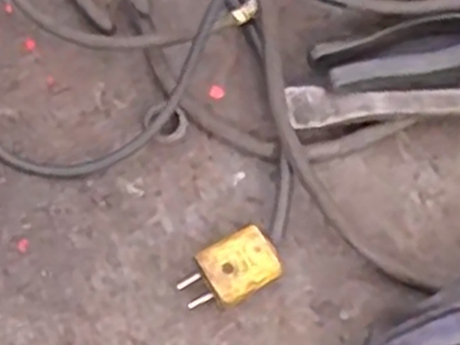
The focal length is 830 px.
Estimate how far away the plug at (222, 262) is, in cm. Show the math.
Opposite edges: (186, 305), (277, 253)
Physical size ≈ 5.8 cm
Apparent size = √((277 − 186)² + (305 − 253)²) = 105 px
Distance from the camera = focal length × physical size / apparent size = 830 × 5.8 / 105 = 45.8 cm
